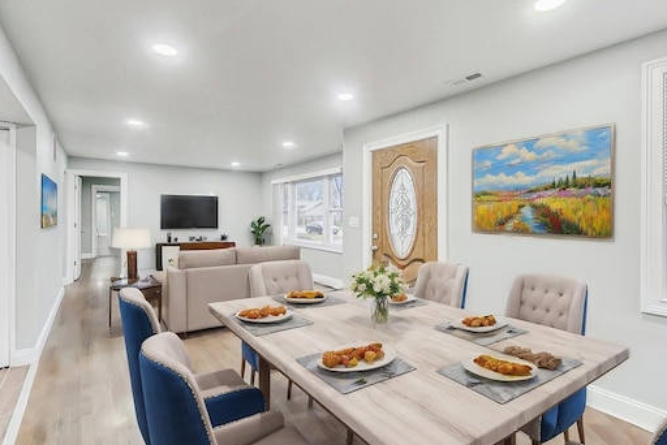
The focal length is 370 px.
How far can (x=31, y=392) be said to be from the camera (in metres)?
2.57

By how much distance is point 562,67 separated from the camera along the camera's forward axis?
2.79 metres

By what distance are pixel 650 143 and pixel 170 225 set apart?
25.3ft

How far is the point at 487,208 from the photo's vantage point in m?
3.18

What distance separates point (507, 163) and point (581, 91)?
0.66 m

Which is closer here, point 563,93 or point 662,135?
point 662,135

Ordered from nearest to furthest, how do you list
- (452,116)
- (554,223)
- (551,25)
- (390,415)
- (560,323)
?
1. (390,415)
2. (560,323)
3. (551,25)
4. (554,223)
5. (452,116)

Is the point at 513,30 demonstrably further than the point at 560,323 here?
Yes

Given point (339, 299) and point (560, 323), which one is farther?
point (339, 299)

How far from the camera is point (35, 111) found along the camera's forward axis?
3218 millimetres

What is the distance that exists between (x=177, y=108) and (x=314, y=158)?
345cm

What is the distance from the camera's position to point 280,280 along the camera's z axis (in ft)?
8.91

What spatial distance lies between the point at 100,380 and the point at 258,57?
274 cm

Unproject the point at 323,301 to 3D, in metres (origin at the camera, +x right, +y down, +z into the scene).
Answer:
(-0.06, 0.48, 2.24)

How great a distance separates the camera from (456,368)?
4.10ft

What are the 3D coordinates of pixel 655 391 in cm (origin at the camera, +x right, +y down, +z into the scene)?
(199, 105, 230)

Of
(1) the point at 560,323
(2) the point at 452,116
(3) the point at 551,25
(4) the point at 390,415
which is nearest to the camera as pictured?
(4) the point at 390,415

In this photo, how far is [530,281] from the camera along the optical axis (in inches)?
84.8

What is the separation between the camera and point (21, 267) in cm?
305

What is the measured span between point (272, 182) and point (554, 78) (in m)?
6.48

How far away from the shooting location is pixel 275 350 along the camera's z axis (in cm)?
142

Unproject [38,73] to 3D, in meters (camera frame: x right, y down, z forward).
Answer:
(-2.32, -1.17, 2.93)

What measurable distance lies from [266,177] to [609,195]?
289 inches
